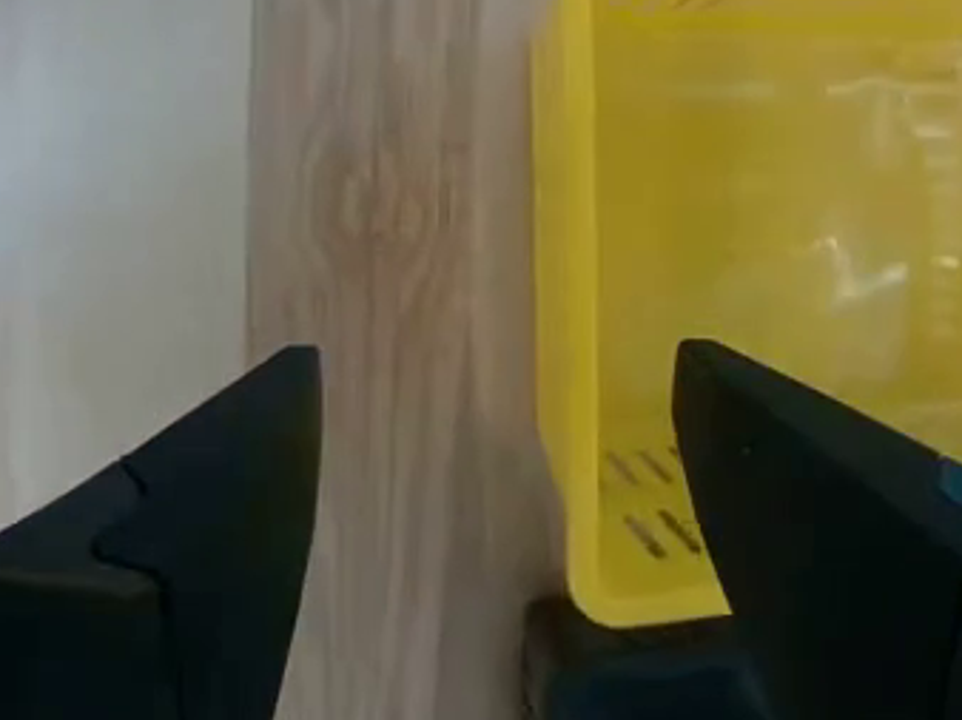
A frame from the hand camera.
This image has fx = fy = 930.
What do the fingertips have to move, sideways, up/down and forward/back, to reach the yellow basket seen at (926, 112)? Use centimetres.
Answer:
11.1 to the right, 0.6 up, 11.8 forward
